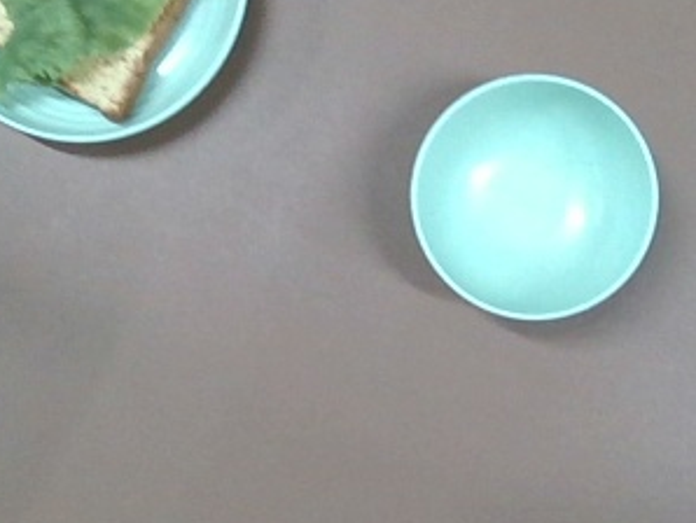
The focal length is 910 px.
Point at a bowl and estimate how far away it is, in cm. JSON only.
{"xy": [536, 180], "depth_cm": 53.9}
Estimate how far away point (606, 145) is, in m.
0.514
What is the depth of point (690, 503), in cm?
54.4
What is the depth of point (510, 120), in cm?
52.4
